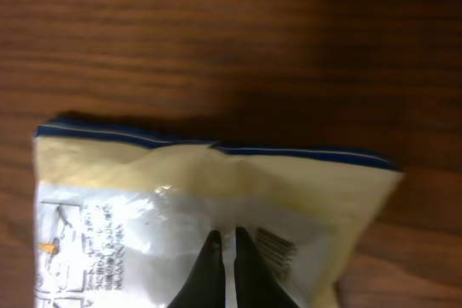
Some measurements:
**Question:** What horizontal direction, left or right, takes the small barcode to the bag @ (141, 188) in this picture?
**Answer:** Left.

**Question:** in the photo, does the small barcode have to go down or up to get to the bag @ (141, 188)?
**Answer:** Up.

